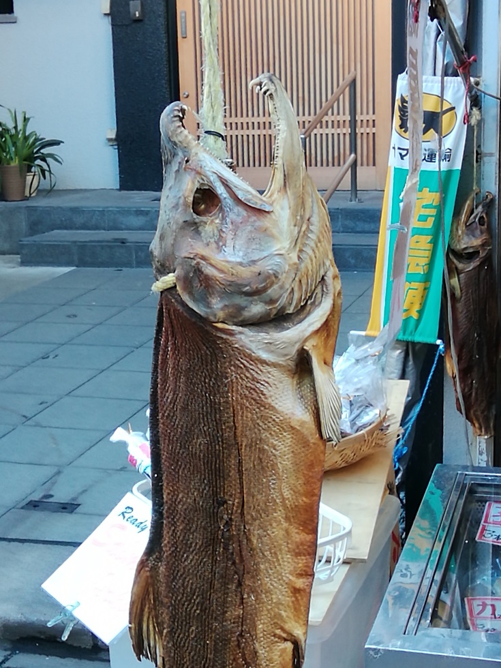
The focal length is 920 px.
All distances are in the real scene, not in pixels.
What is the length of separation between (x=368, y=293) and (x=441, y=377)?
4155mm

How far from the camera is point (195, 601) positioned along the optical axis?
1673 mm

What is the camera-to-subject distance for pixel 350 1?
30.8ft

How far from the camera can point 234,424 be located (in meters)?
1.53

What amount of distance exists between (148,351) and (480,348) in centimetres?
376

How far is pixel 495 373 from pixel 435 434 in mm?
433

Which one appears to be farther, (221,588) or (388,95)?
(388,95)

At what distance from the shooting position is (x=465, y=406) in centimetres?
321

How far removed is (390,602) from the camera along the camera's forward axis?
198cm

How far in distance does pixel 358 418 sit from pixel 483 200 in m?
1.04

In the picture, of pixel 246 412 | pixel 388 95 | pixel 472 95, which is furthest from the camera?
pixel 388 95

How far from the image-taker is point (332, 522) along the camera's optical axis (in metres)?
2.31

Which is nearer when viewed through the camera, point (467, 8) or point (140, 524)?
point (140, 524)

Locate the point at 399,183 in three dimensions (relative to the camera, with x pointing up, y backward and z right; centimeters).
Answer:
(51, -314, 51)

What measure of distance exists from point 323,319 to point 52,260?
842cm

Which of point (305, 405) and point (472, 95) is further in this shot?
point (472, 95)

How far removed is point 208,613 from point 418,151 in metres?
1.16

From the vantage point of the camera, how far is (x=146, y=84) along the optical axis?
9.97 metres

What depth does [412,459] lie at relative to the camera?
346 centimetres

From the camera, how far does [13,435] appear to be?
515 centimetres

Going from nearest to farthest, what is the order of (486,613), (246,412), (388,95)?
1. (246,412)
2. (486,613)
3. (388,95)

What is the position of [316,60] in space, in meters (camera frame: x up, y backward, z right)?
(2.88, -9.70, 0.70)

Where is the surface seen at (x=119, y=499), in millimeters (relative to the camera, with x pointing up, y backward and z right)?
(-777, -4336, -615)
